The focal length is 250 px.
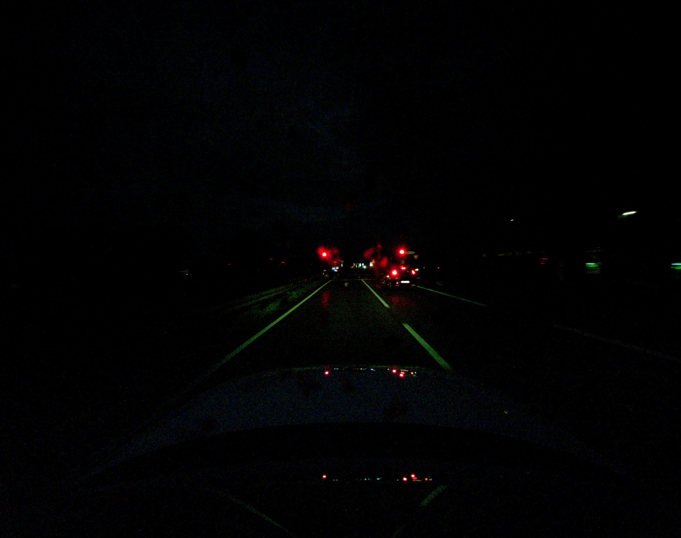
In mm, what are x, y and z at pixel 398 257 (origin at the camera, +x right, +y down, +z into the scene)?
(7282, -1415, 34850)

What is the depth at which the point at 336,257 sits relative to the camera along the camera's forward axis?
60.1m

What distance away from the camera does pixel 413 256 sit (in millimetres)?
34836

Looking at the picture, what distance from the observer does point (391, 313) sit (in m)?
8.20

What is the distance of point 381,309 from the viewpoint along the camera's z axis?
8816mm

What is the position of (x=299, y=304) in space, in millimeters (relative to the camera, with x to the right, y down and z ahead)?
(-1875, 1512, 10526)

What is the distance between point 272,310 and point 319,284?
42.1 ft

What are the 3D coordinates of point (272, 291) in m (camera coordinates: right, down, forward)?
(-2.98, 0.97, 10.40)

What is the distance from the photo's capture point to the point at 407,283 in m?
15.3

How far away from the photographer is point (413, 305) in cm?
970

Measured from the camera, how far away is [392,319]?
715 centimetres

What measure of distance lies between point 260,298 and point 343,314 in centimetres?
297

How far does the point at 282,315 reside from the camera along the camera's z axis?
8057 mm

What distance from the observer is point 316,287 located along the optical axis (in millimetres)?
18335
